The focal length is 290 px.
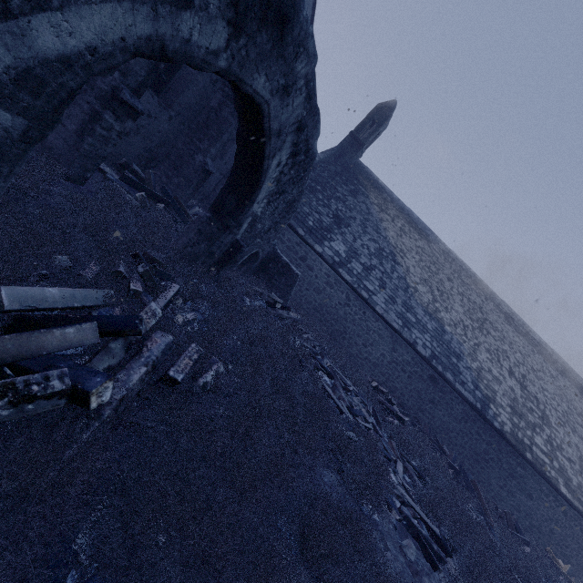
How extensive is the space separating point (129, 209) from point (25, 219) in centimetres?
383

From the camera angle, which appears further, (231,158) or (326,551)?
(231,158)

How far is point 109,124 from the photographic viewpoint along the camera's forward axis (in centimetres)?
603

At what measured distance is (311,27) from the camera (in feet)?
13.3

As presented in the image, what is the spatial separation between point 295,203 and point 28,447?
27.3 feet

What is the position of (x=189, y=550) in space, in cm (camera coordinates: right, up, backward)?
(-78, -199, -224)

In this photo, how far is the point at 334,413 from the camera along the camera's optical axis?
21.6 ft

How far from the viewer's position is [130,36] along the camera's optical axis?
8.54ft

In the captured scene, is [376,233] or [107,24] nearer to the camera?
[107,24]

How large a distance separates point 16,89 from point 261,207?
541cm

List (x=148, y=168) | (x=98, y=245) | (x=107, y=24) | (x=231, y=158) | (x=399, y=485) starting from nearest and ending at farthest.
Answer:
1. (x=107, y=24)
2. (x=98, y=245)
3. (x=399, y=485)
4. (x=148, y=168)
5. (x=231, y=158)

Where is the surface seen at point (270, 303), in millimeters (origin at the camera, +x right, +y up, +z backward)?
(-775, -445, -10547)

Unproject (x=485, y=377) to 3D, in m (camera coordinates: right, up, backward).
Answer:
(9.72, -4.32, -14.64)

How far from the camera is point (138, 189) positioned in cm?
876

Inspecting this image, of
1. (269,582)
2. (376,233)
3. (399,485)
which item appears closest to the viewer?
(269,582)

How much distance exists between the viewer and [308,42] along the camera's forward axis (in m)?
4.21

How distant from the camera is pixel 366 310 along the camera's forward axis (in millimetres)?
13805

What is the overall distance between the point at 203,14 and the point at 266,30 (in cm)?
97

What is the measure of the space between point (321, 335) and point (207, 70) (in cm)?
1032

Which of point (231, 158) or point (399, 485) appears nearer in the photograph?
point (399, 485)

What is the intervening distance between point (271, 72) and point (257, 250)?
237 inches

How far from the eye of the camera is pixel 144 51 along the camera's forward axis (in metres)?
2.80

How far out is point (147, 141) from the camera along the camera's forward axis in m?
9.13
